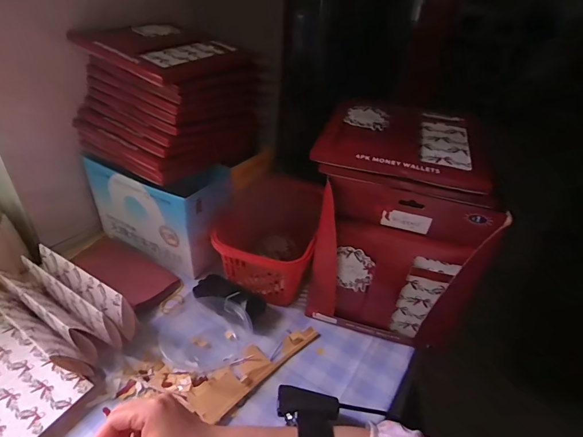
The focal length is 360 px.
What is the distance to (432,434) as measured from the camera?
0.55 meters

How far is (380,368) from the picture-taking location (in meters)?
0.50

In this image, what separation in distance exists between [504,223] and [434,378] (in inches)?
10.94

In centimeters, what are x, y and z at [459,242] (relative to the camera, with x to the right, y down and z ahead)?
(19.3, 2.7, 41.6)

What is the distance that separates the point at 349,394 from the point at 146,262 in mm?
394

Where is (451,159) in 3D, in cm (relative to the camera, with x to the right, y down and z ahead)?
(18.1, -6.7, 40.9)

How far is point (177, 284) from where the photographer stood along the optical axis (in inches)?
23.10

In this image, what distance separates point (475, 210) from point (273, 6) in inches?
38.88

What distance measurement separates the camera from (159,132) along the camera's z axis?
1.646 feet

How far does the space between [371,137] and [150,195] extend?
12.89 inches

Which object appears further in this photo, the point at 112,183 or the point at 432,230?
the point at 112,183

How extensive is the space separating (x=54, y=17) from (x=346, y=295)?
63.1 cm

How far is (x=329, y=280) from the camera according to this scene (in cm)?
49.8

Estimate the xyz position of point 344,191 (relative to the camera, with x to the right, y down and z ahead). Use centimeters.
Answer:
(6.1, -3.1, 42.2)

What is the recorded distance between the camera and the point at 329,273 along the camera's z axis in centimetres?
49.0

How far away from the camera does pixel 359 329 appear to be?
53.3cm

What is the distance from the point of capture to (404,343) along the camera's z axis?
521 mm

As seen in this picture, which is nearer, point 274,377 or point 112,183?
point 274,377

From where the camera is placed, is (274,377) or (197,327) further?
(197,327)

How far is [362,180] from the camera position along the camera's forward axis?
0.41 metres

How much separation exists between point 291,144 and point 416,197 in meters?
0.86

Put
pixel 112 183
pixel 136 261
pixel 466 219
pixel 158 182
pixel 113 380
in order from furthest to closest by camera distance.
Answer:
1. pixel 136 261
2. pixel 112 183
3. pixel 158 182
4. pixel 113 380
5. pixel 466 219

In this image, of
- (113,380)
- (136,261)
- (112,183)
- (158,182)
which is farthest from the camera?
(136,261)
